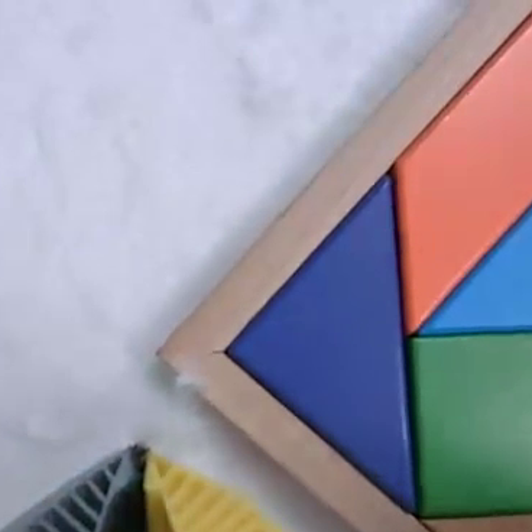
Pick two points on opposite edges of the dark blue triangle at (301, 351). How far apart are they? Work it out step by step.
True size ≈ 3.6 cm
Edge pixels: (230, 357), (403, 343)
Size in pixels = √((403 − 230)² + (357 − 343)²) = 174 px
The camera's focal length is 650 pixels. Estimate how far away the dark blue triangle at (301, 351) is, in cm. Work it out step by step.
Depth = focal length × true size / size in pixels = 650 × 3.6 / 174 = 13.4 cm
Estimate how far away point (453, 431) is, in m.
0.13
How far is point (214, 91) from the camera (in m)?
0.14
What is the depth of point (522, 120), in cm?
13.5
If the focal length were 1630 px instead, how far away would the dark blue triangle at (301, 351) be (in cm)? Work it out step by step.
Depth = focal length × true size / size in pixels = 1630 × 3.6 / 174 = 33.7 cm
